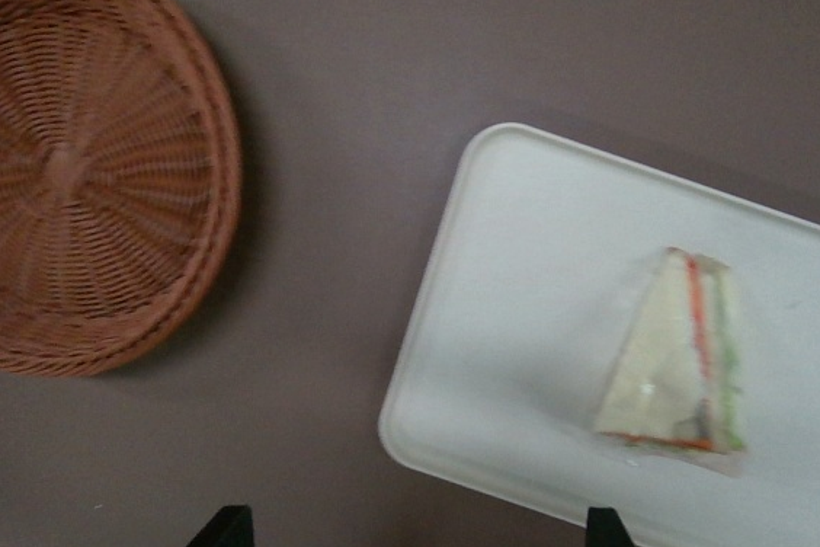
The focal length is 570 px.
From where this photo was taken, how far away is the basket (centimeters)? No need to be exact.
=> Maybe 41 cm.
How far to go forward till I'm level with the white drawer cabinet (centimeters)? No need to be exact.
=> I can't tell, because I don't see any white drawer cabinet.
